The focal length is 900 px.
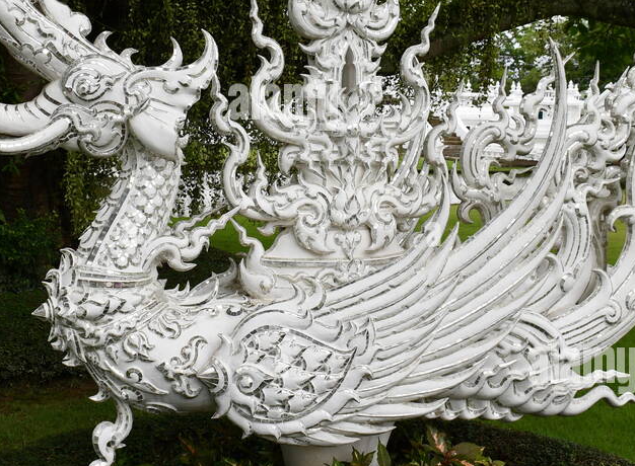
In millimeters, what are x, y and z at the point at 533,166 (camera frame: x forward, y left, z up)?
(3659, -865, 271)

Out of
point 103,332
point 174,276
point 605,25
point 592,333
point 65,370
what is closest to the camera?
point 103,332

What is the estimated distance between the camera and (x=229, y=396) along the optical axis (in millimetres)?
2928

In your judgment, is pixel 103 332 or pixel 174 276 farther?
pixel 174 276

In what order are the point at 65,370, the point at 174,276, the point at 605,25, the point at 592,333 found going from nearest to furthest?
the point at 592,333
the point at 65,370
the point at 174,276
the point at 605,25

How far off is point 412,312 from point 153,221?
929 millimetres

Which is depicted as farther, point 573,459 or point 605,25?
point 605,25

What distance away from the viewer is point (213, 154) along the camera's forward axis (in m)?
7.14

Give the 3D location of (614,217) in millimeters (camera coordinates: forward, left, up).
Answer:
(3686, -1189, 68)

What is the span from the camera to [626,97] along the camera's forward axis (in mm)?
3686

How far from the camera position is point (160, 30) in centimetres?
650

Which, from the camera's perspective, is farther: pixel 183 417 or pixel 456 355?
pixel 183 417

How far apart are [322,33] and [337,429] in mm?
1464

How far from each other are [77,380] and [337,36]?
150 inches

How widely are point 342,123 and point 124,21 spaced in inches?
151

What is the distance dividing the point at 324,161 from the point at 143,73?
2.60 ft

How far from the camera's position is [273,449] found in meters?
3.57

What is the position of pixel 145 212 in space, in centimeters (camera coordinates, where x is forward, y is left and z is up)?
(306, 59, 7)

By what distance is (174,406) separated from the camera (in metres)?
3.03

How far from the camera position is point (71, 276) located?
2.96m

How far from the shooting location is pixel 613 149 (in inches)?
144

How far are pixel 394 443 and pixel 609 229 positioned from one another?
1.28 metres

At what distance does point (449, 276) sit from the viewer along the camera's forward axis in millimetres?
3213
